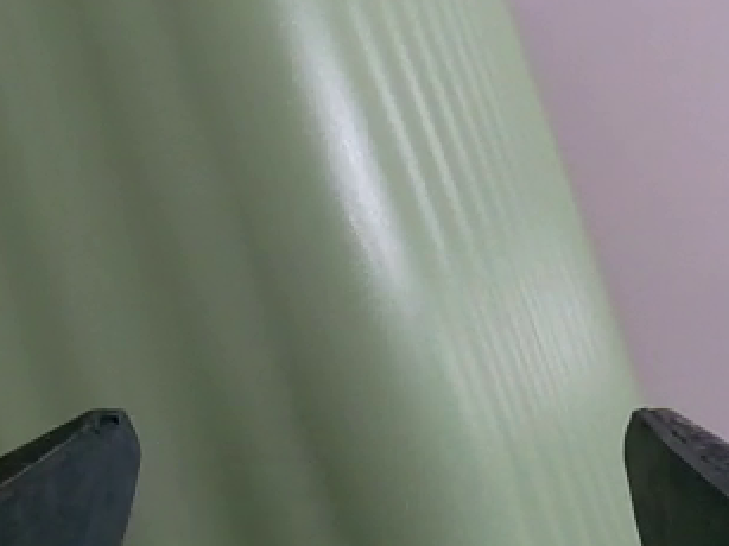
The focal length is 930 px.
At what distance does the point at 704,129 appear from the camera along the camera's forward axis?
68.0 centimetres

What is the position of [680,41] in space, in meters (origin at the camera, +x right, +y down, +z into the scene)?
(0.235, -0.172, 0.688)

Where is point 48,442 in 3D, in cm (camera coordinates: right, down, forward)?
(-4.2, 2.3, 12.5)

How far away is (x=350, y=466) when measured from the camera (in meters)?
0.23

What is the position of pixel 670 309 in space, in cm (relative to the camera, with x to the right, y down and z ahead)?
(23.0, 2.8, 68.6)

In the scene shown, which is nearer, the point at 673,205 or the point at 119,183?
the point at 119,183

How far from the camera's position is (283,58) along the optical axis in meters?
0.22

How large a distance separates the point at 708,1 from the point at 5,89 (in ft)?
1.94

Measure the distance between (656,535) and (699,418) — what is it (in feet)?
1.93

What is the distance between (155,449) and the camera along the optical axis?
0.23m

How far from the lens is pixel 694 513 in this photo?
4.39 inches

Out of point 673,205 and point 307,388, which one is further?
point 673,205

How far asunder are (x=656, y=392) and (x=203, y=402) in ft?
1.75

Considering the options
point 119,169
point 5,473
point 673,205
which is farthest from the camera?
point 673,205

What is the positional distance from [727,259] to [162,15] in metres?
0.56

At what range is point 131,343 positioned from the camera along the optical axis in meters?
0.23

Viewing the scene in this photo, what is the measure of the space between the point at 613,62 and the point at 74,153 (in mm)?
567

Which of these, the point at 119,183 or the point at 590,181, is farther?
the point at 590,181

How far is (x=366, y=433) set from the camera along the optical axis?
0.22 metres

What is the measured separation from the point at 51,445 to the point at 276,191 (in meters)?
0.10

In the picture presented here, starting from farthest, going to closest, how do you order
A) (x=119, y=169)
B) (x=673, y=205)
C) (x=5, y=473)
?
(x=673, y=205), (x=119, y=169), (x=5, y=473)

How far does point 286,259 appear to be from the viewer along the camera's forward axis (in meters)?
0.22

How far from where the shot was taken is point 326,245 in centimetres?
21.8
